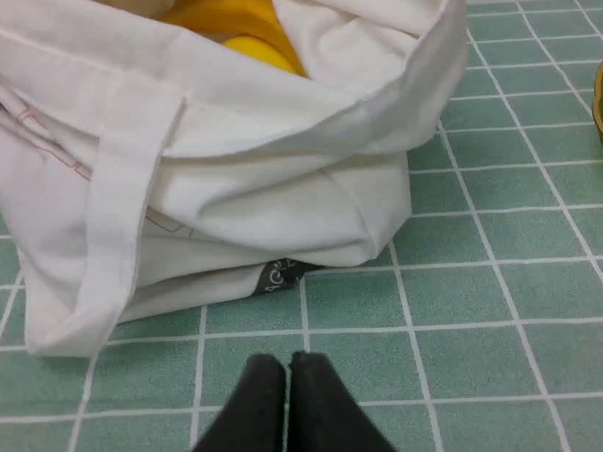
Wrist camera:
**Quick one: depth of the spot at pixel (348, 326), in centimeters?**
I'd say 30.5 centimeters.

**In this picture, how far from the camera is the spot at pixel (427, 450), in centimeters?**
Estimated at 25.8 centimeters.

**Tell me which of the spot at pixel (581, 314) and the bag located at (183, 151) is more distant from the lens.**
the spot at pixel (581, 314)

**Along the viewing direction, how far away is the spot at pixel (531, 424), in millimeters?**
The depth is 267 millimeters.

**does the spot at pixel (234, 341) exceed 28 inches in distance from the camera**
no

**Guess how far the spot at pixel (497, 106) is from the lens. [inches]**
I'd say 17.4 inches.

